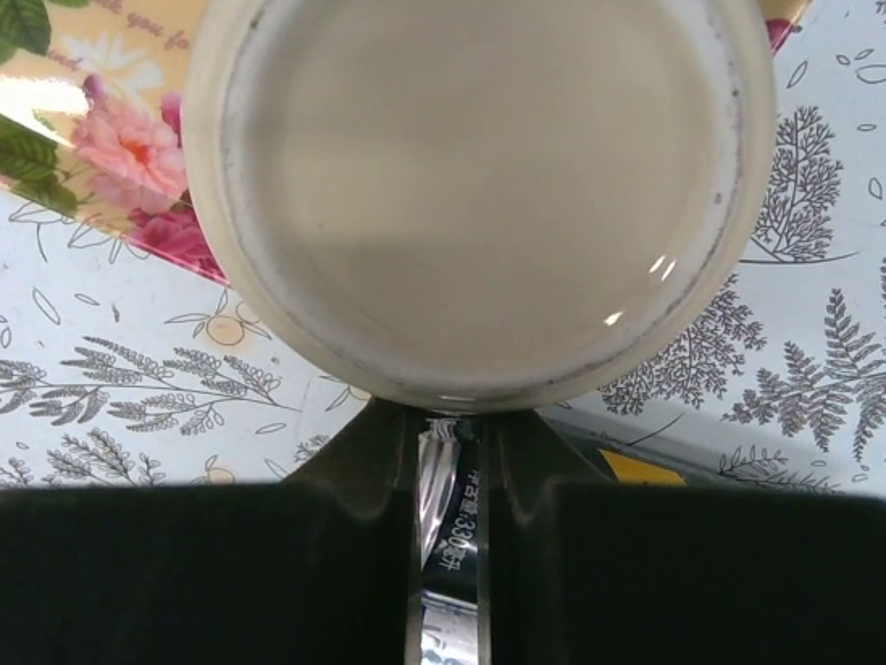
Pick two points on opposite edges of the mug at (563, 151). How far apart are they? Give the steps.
Physical size: about 8.3 cm
Opposite edges: (186, 151), (770, 151)
Size in pixels = 770 - 186 = 584 px
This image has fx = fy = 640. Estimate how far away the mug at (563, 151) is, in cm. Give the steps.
Distance = focal length * physical size / size in pixels = 640 * 8.3 / 584 = 9.1 cm
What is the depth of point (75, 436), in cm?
21.5
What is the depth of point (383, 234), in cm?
9.1
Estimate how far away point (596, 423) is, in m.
0.21
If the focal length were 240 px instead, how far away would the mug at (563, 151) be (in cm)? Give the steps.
Distance = focal length * physical size / size in pixels = 240 * 8.3 / 584 = 3.4 cm
